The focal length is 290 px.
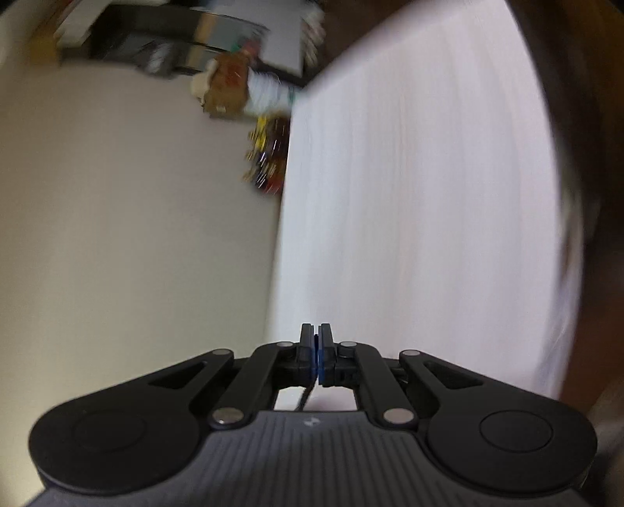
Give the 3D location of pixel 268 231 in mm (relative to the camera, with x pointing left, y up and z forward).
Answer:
(276, 221, 1842)

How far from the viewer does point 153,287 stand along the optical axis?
1.46 meters

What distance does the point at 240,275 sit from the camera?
68.27 inches

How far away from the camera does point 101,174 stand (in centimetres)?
132.8

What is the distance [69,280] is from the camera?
1.19 m

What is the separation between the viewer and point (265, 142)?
1.57 metres

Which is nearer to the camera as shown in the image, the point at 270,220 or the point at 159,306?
the point at 159,306

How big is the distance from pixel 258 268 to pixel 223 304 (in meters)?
0.31

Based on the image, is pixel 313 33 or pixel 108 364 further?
pixel 313 33

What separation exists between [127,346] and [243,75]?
5.785ft

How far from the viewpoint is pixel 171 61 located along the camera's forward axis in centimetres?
148.9

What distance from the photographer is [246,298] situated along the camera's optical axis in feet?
5.72

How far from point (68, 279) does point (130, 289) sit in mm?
393

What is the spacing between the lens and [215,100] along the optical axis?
154.8cm

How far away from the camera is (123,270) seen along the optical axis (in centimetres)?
137.4

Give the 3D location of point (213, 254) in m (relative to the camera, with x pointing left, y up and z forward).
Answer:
(0.580, 0.068, 1.655)

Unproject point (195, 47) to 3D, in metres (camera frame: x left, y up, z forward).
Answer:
(0.877, 1.646, 1.604)

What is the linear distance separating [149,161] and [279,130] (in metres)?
0.81

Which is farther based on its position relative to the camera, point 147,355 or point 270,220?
point 270,220

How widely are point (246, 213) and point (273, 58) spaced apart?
43.49 inches

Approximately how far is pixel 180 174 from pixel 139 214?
346mm
